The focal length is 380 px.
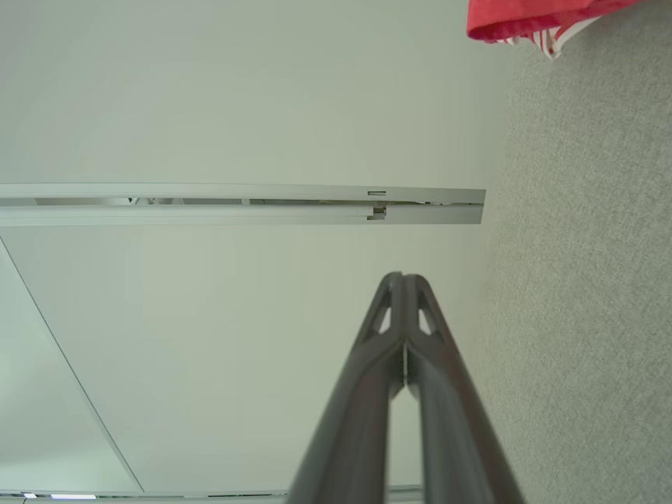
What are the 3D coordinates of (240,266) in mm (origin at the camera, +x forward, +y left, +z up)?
(834, 194, -30)

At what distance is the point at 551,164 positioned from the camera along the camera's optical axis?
24.1 centimetres

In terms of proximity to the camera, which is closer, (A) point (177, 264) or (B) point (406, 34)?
(B) point (406, 34)

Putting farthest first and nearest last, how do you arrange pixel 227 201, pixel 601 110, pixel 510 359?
pixel 227 201 → pixel 510 359 → pixel 601 110

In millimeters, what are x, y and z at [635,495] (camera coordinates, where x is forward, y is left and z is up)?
(164, -144, -119)

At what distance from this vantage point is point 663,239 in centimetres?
14.6

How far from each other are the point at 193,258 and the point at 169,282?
0.085 m

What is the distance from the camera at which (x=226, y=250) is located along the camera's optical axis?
0.819 metres

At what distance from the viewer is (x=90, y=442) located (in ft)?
3.823

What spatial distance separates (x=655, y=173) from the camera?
150 millimetres

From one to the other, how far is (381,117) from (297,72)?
158 mm

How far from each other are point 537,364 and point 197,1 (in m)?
0.693

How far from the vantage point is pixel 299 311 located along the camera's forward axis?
879mm

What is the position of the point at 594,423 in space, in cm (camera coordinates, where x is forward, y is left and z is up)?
(19.6, -14.5, -9.7)

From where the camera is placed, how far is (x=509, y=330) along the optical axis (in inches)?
12.50

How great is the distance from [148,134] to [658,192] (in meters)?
0.776

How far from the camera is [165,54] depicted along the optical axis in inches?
26.19

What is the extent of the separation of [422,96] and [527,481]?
0.586 m

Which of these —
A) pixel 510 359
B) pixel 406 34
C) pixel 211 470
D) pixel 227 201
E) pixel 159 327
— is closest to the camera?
pixel 510 359

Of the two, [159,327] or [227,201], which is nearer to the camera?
[227,201]

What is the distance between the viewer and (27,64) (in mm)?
698

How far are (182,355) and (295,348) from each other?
10.53 inches

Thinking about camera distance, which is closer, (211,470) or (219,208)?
(219,208)
